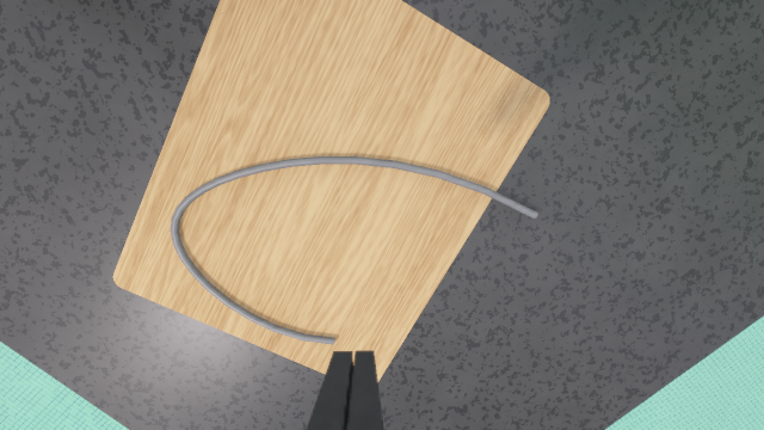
Prompt: Would you say the surface at (x=667, y=305) is left or right of the gripper? Tell me briefly.
Response: From what I can see, right.

Prompt: In the photo, does the surface at (x=694, y=98) appear to the left of the hand? Reply YES or NO.
Response: NO

Prompt: From fingertips to the surface at (x=318, y=327), what's the distance? I need it in centimeters. Tell me briefly.
Response: Roughly 16.2 centimeters.

Prompt: If the end effector travels 9 centimeters straight along where it's pointed, does it stop short of the surface at (x=667, y=305)? Reply YES or NO.
Response: YES

